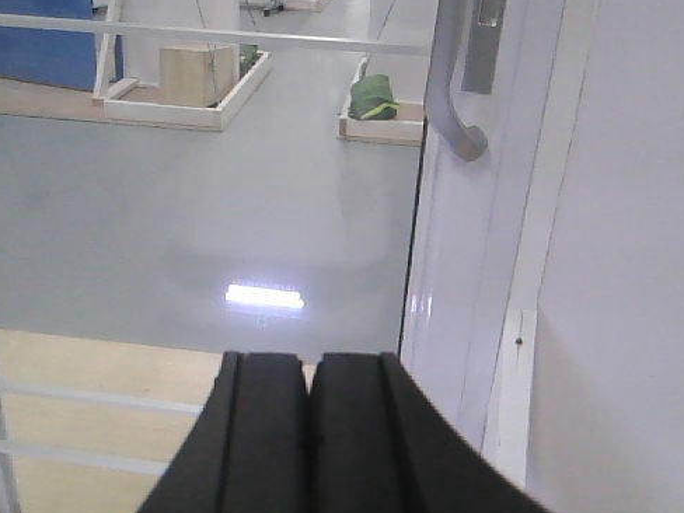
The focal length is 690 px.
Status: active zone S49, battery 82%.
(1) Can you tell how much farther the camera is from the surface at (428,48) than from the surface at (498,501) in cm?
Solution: 56.3 centimeters
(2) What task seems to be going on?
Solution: The gripper seems to be near a door with a handle, perhaps to open it or go through it, but it isn't holding anything clearly visible.
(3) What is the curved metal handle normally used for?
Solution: It is normally used for pulling or pushing a door open.
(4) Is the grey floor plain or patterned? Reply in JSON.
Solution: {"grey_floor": "plain"}
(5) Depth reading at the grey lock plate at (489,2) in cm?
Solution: 60.2 centimeters
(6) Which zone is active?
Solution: The active zone is S49.
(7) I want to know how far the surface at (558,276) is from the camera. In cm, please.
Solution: 73.1 centimeters
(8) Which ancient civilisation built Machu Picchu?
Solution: Machu Picchu was built by the Inca civilisation.
